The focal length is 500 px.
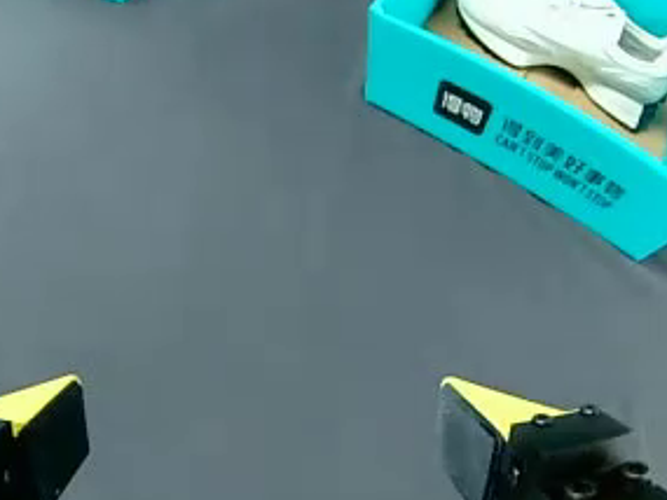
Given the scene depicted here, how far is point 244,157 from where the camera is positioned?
0.516 metres

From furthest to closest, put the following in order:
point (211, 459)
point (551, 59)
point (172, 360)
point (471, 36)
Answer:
1. point (471, 36)
2. point (551, 59)
3. point (172, 360)
4. point (211, 459)

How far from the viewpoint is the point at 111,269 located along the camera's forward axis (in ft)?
1.564

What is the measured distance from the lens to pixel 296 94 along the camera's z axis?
54.1 cm

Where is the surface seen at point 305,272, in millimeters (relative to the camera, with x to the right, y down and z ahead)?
(-27, 22, 475)

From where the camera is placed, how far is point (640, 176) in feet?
1.242

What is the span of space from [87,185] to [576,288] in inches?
21.51

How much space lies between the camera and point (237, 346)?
1.484 feet

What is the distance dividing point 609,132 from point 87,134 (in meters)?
0.564

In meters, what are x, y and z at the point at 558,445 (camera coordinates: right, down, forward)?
(0.043, 0.037, 0.081)

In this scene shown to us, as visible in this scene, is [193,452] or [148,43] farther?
[148,43]

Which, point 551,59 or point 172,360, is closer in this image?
point 172,360

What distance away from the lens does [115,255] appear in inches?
18.96

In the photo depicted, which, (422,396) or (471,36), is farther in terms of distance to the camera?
(471,36)

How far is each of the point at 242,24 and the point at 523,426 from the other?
0.607 m

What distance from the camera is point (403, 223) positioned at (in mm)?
490

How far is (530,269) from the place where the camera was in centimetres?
47.2

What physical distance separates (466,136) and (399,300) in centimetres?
18.1

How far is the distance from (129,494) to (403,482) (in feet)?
0.847

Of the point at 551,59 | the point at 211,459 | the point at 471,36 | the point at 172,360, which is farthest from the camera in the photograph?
the point at 471,36

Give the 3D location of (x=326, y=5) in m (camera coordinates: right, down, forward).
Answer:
(-0.002, -0.319, 0.588)

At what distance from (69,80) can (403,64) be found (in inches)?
17.30

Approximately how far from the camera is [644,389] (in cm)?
43.0
